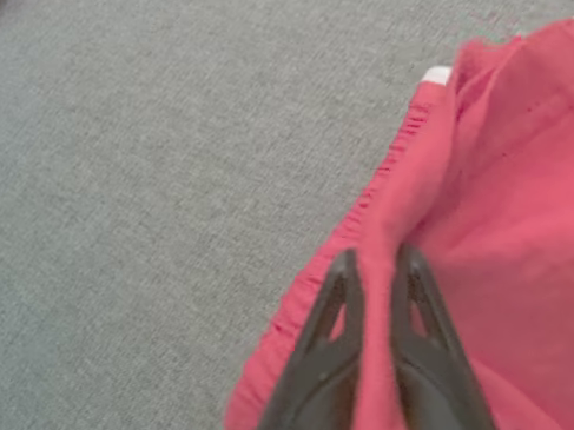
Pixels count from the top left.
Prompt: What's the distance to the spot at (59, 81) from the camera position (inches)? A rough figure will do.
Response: 11 in

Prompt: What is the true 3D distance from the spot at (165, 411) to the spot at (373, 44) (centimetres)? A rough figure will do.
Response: 14 cm

